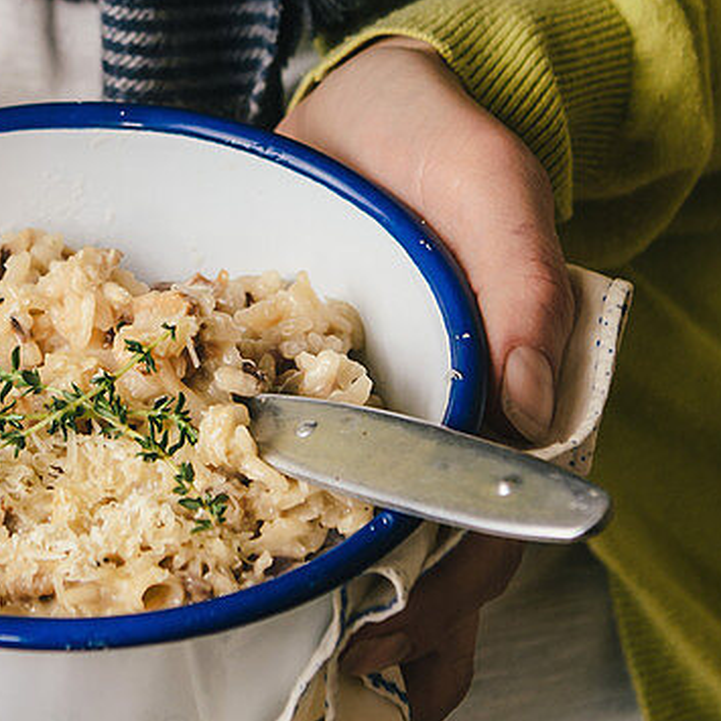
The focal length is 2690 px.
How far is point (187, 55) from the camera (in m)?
0.694
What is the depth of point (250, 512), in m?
0.522
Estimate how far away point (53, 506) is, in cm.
52.9
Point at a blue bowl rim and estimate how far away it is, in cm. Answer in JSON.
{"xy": [49, 626], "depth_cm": 46.6}
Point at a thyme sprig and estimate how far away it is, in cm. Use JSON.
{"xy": [61, 417], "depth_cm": 54.5}
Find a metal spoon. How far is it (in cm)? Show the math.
Pixel: (423, 468)
Edges: (254, 419), (606, 516)
Apparent size = sqrt((606 - 254)^2 + (516 - 419)^2) = 365 px
Physical size: about 6.7 cm
Depth = focal length * physical size / apparent size = 2690 * 6.7 / 365 = 49.4 cm
